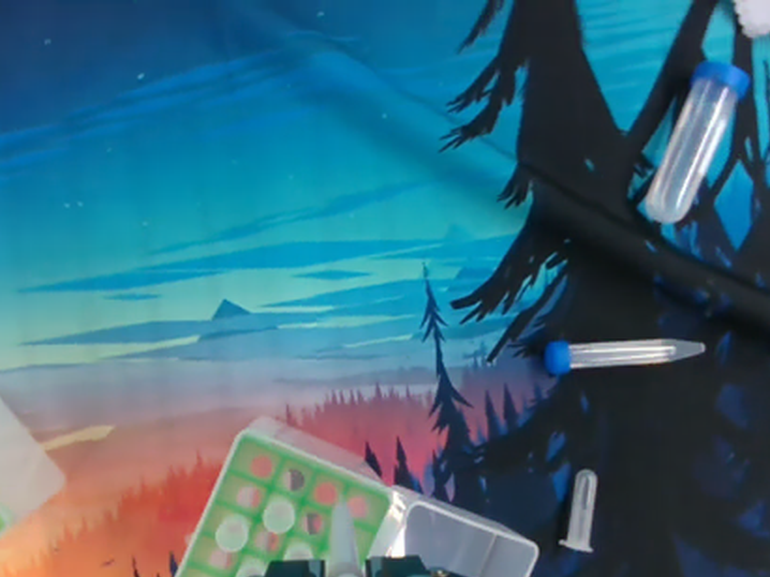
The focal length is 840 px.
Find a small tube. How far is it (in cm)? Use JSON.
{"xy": [718, 81], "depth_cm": 55.3}
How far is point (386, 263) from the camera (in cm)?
56.4
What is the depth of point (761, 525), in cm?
58.3
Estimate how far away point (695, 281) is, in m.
0.555
